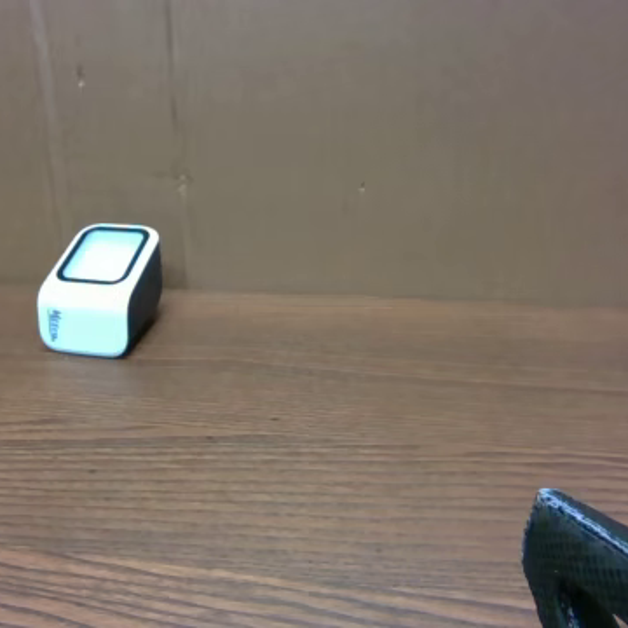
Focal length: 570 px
Lateral shift needed to align the end effector with the scanner located at (102, 290)? Give it in cm. left 13.3
Tell me whether the jaws would still fall short of the scanner located at (102, 290) once pushed 92 cm along their axis. Reply YES or NO. NO.
